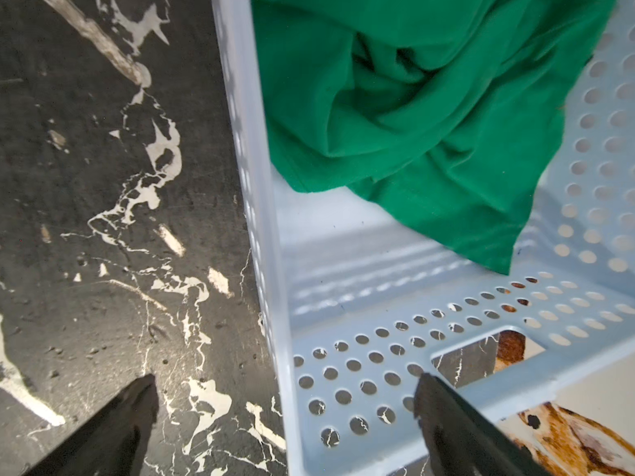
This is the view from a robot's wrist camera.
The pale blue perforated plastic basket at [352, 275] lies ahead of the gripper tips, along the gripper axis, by 0.09 m.
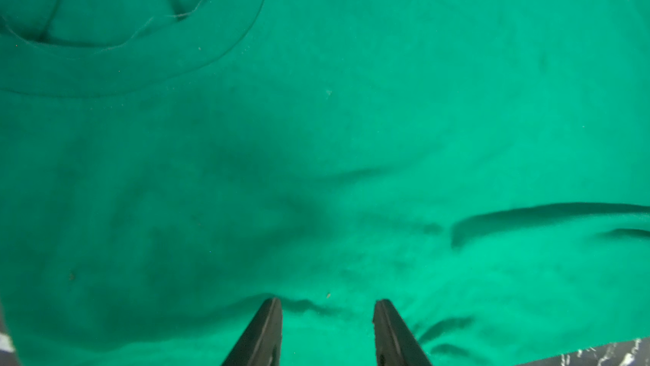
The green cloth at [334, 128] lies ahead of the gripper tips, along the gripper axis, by 0.06 m.
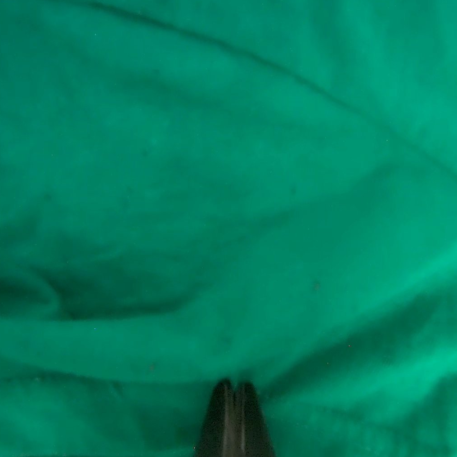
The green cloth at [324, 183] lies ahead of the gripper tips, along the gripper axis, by 0.02 m.
